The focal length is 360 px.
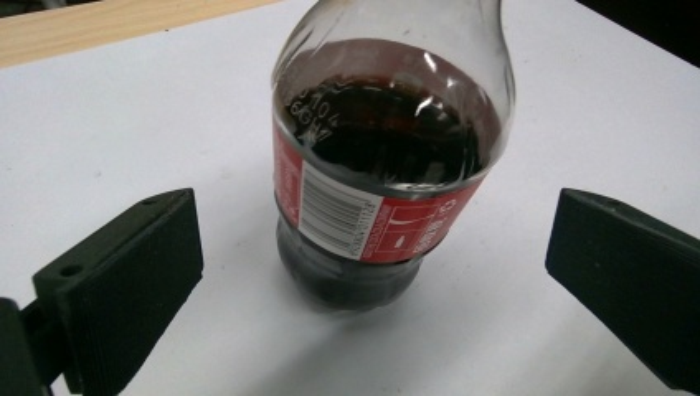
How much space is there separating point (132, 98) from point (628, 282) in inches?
9.85

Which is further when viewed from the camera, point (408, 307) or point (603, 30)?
point (603, 30)

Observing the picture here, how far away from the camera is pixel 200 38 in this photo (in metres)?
0.259

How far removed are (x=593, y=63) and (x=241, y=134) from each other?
30.9 cm

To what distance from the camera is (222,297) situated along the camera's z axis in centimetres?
15.6

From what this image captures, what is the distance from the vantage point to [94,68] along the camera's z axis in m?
0.227

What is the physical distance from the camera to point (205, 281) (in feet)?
0.522

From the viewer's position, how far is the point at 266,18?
0.934 ft

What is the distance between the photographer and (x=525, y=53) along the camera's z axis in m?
0.307

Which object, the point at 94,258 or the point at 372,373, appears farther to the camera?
the point at 372,373

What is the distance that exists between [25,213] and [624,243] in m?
0.228

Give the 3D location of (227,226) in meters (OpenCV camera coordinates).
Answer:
(-0.060, 0.014, 0.176)

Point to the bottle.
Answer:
[383,165]

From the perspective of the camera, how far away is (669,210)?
0.225m

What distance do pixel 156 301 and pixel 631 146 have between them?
310 millimetres

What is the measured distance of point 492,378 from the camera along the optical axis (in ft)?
0.499

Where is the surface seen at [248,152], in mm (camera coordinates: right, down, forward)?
(-58, -26, 204)

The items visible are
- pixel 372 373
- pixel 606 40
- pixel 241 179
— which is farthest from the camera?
pixel 606 40
